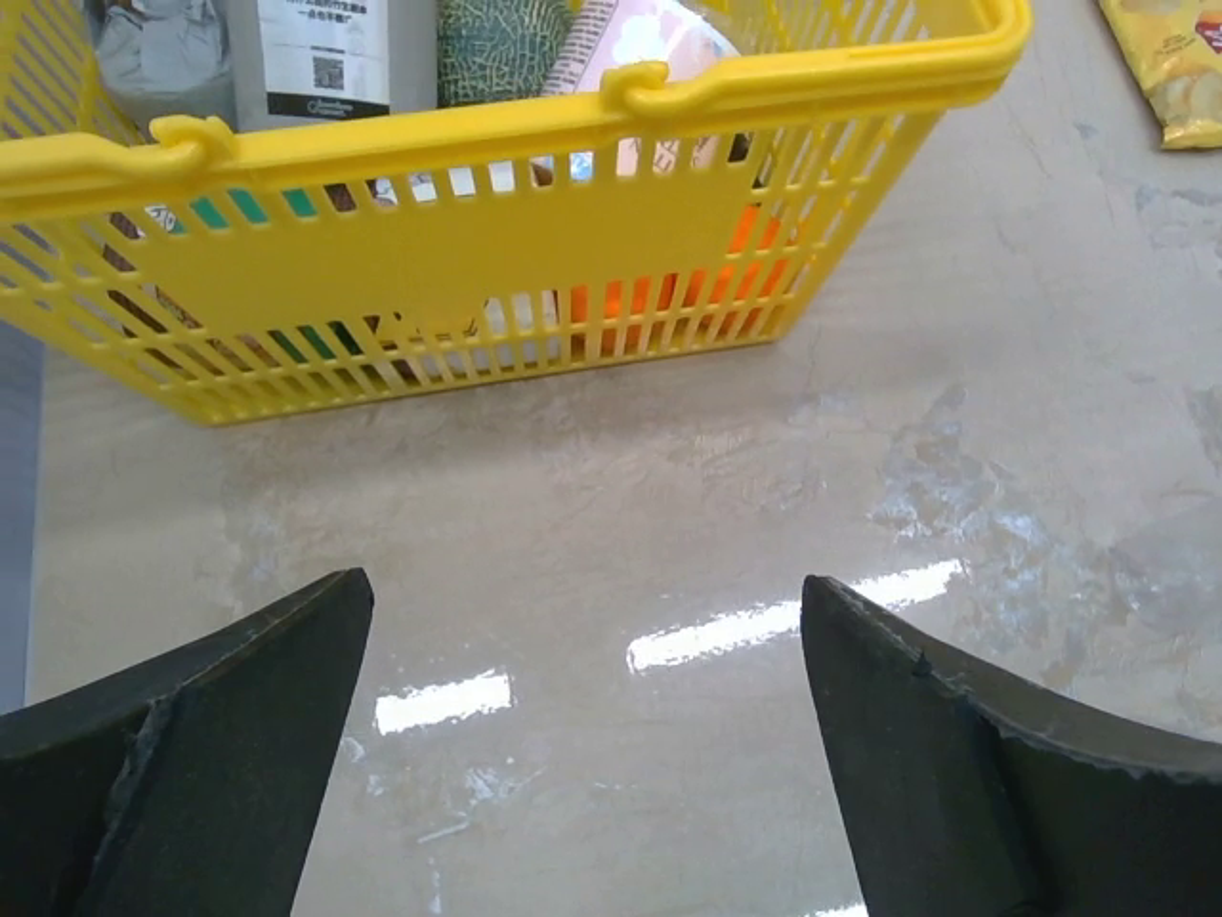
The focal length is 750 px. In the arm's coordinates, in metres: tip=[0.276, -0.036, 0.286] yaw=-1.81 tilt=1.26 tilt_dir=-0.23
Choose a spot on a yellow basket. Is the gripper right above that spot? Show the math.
Yellow basket: at (226, 272)
Going straight down, the gripper lands at: (604, 720)
Error right in the image ≈ -0.158 m
Error up in the image ≈ 0.162 m
Image right, in the arm's axes = (cos(yaw), sin(yaw)) = (cos(-1.81), sin(-1.81)) = (-0.237, -0.972)
Image up, in the arm's axes = (-sin(yaw), cos(yaw)) = (0.972, -0.237)
Move = error right × image right + error up × image up = -0.158 × (-0.237, -0.972) + 0.162 × (0.972, -0.237) = (0.195, 0.115) m
Goal = tip + move = (0.276, -0.036) + (0.195, 0.115) = (0.471, 0.079) m
Length of the move = √(0.195² + 0.115²) = 0.226 m
Lined up (within 0.02 m)? 0.226 ≥ 0.02, so no
